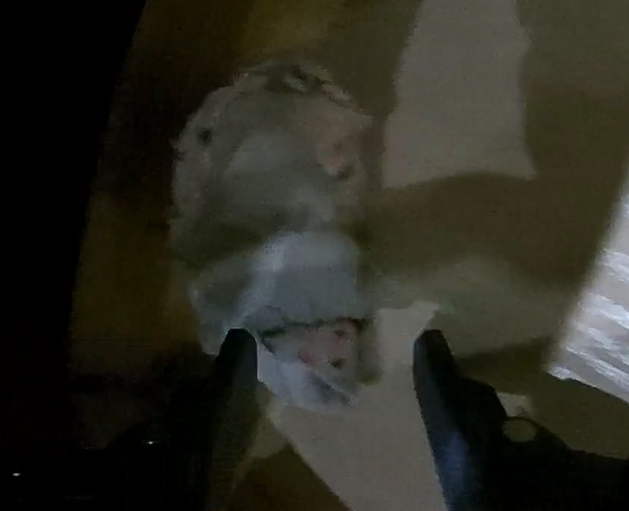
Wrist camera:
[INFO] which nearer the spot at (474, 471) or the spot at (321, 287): the spot at (474, 471)
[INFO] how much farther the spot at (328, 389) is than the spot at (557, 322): 43 millimeters
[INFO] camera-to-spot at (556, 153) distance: 108 millimeters
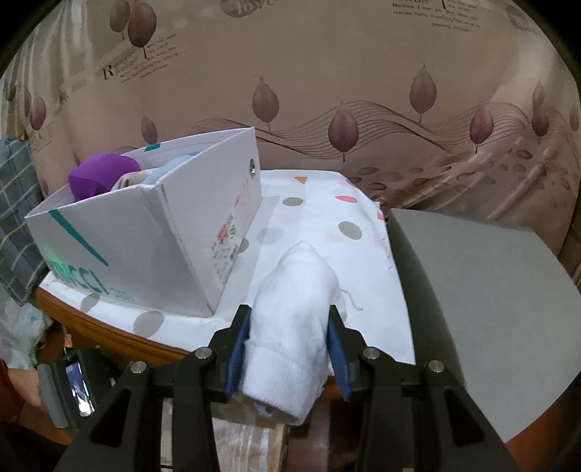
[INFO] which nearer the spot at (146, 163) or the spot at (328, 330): the spot at (328, 330)
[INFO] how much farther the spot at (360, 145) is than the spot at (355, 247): 139 millimeters
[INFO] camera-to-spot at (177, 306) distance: 167 millimeters
